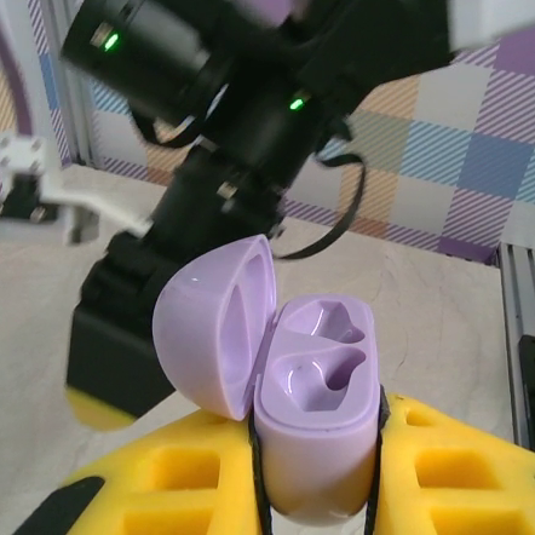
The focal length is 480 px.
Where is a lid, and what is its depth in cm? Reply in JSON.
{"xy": [216, 308], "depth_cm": 6.9}
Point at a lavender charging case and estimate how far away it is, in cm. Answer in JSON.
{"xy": [299, 364], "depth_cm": 8.2}
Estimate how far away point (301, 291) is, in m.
0.596
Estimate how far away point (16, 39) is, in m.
0.680
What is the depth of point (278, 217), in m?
0.254
